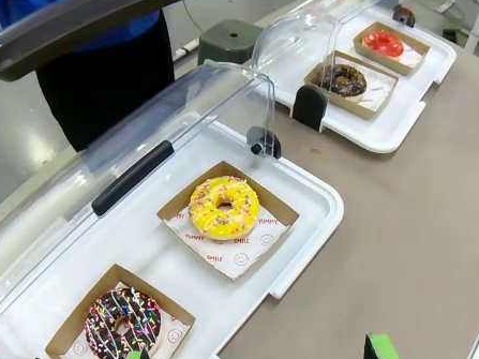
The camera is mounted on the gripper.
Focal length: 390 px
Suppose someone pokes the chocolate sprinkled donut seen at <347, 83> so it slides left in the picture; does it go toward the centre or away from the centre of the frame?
toward the centre
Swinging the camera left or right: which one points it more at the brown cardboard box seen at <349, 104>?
right
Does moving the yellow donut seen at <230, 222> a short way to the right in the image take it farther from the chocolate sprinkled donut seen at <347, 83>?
no
